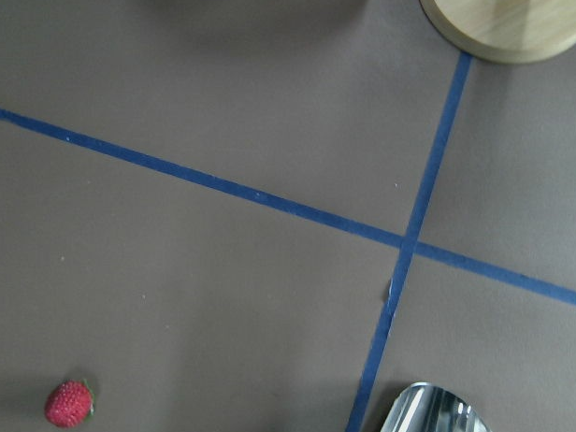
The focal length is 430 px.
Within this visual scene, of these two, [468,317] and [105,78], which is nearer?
[468,317]

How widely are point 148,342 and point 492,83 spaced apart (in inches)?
13.21

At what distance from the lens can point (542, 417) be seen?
31.3cm

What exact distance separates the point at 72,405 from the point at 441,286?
0.29 meters

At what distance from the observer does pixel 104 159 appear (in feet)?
1.15

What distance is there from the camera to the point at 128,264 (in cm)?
34.2

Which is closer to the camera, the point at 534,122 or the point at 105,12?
the point at 534,122

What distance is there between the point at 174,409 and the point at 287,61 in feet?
0.94

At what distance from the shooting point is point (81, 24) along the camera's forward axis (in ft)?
1.19

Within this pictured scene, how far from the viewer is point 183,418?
329 millimetres

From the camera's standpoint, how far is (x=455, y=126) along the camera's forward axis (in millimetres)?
336

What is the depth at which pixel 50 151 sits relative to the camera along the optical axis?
1.163 feet

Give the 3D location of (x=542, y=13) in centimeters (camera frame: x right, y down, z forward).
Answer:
(19.4, -15.5, 32.6)

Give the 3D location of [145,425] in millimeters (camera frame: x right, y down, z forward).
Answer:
(-108, 160, 330)

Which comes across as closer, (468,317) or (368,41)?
(468,317)

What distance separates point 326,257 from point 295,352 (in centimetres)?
7.5

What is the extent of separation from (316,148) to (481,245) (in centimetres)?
14.6

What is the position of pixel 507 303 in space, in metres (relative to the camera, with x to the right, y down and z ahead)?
(0.164, 0.065, 0.322)

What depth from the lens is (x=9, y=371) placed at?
340mm

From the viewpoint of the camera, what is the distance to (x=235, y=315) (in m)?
0.33
